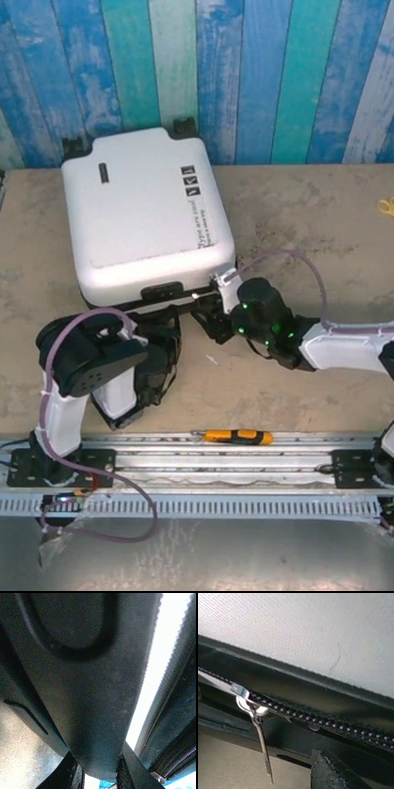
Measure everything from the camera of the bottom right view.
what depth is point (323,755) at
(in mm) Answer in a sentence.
Point (323,755) sits about 90 millimeters away.

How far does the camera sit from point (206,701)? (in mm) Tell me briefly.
About 155 millimeters from the camera.

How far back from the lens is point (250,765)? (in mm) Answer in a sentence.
It's 188 millimeters away.

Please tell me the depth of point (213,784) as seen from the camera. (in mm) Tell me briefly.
185 millimeters or so.

